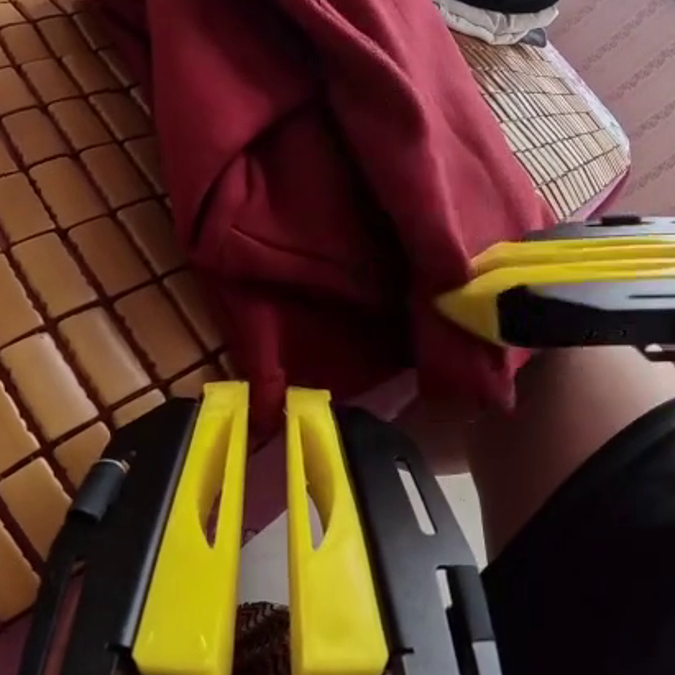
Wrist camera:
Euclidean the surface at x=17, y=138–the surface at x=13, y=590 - 204 millimeters.
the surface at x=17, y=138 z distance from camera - 182 millimeters.
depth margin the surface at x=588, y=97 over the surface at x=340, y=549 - 799 millimeters.
